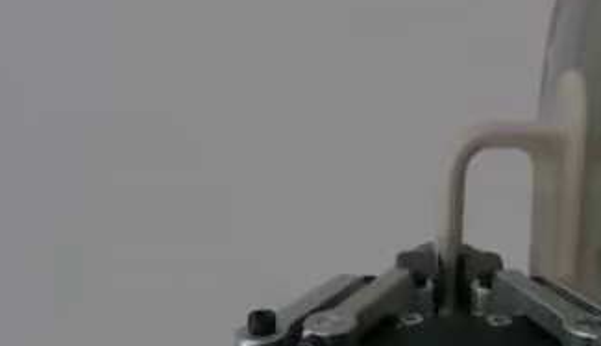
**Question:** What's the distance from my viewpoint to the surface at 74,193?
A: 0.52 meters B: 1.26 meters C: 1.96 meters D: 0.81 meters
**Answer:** A

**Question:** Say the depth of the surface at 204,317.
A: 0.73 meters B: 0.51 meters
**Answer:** B

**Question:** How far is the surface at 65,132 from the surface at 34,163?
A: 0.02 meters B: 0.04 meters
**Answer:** B

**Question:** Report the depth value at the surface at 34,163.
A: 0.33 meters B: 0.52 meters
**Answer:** B

